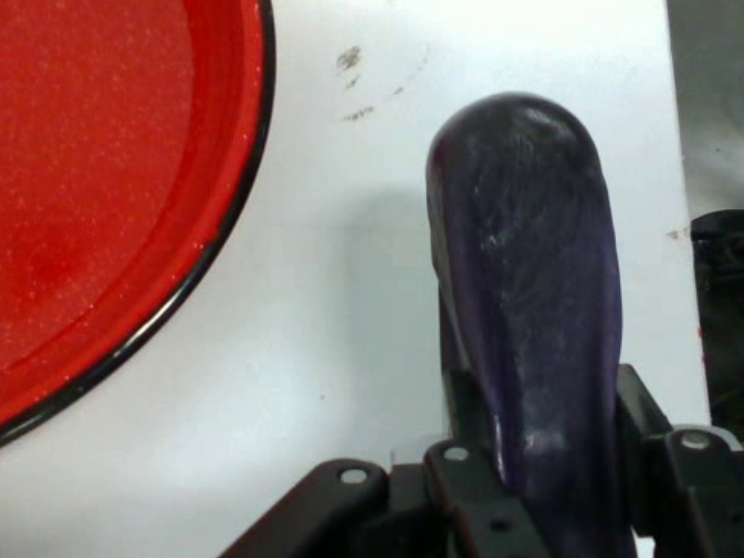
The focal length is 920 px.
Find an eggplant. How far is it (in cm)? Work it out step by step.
Location: (530, 315)
Edge pixels: (454, 341), (621, 320)
Span in the image = √((621 − 454)² + (341 − 320)²) = 168 px
Real span ≈ 3.3 cm
Depth = focal length × real span / span in the image = 920 × 3.3 / 168 = 18.1 cm
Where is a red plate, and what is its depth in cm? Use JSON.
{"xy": [57, 178], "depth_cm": 25.3}
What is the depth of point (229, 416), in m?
0.240
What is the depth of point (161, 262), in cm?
23.4
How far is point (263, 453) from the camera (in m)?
0.238
